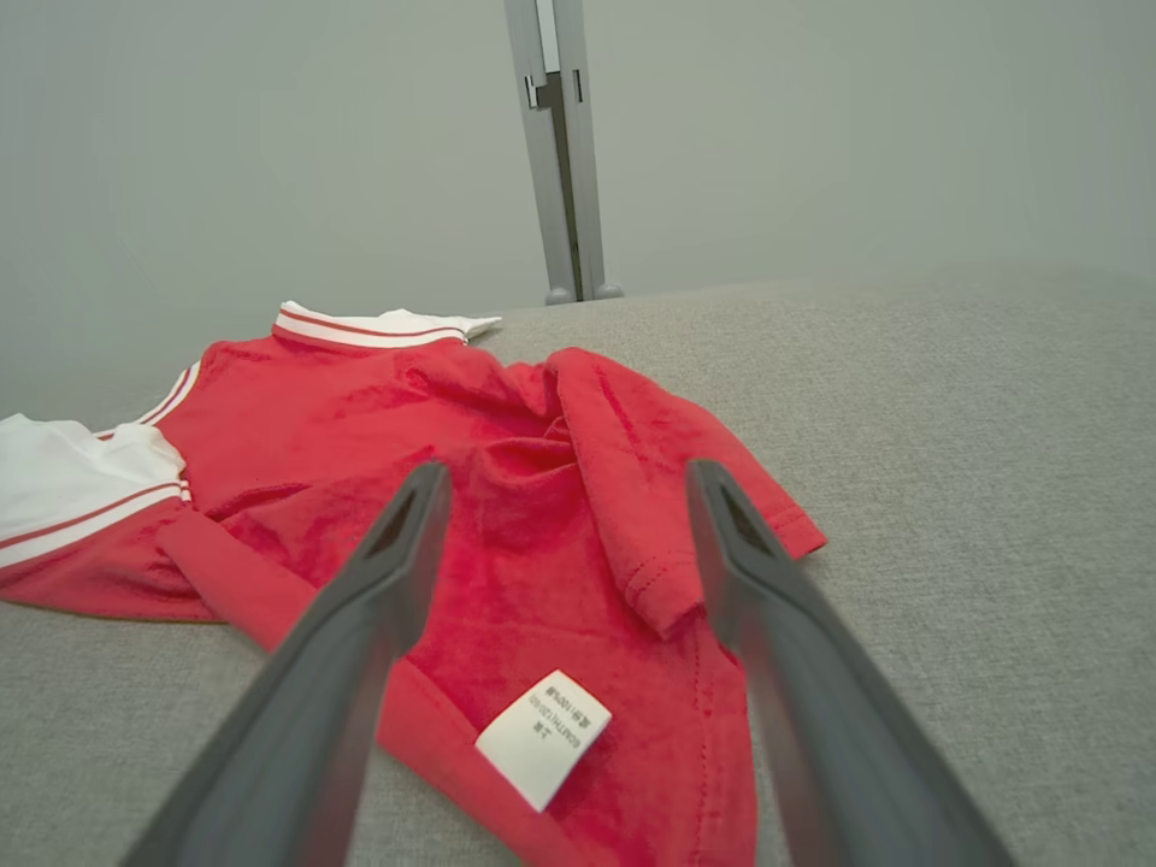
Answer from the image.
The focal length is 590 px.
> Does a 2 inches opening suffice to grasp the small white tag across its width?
yes
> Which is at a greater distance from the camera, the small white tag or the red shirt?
red shirt
